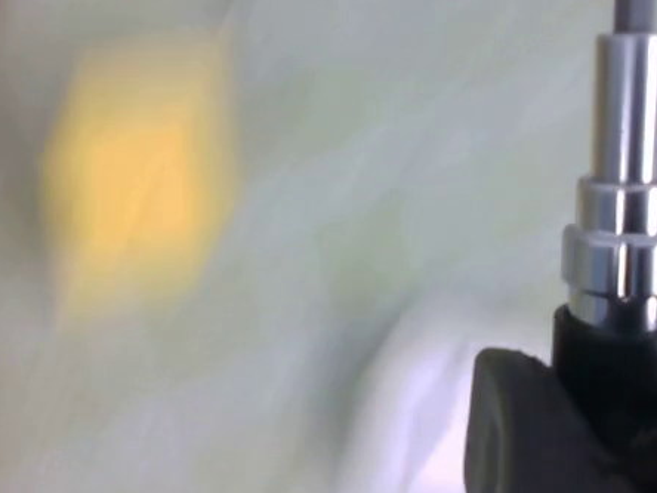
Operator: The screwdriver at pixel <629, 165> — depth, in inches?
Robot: 4.2 in
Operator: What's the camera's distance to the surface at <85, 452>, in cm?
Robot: 23.5 cm
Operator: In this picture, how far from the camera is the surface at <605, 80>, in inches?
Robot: 4.3 in
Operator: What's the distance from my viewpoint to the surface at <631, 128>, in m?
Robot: 0.106 m
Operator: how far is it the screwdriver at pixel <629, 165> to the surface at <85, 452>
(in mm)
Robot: 174 mm
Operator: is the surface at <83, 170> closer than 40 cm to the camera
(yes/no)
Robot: yes
